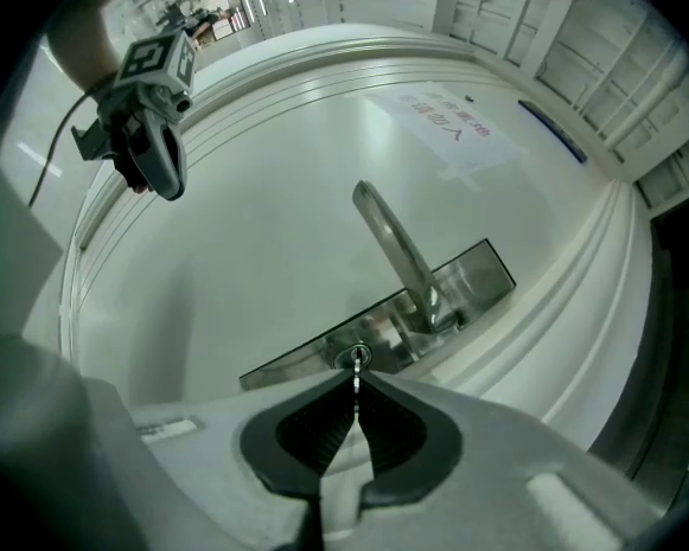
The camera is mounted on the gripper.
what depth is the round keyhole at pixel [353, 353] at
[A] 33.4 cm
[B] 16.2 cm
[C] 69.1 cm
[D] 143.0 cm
[B]
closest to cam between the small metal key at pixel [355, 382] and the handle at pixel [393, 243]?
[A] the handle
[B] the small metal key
[B]
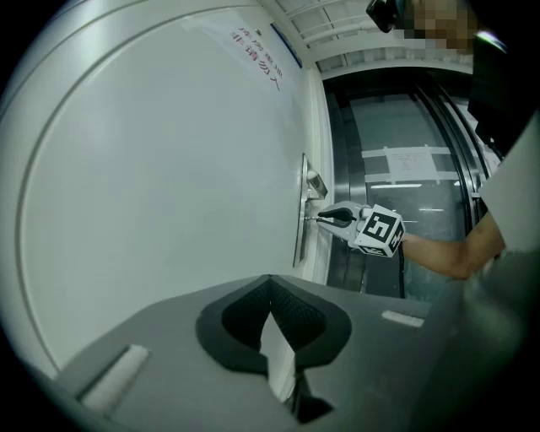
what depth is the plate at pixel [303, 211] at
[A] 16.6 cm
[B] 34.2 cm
[B]
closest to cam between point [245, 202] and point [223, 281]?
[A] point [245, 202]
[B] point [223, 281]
[B]
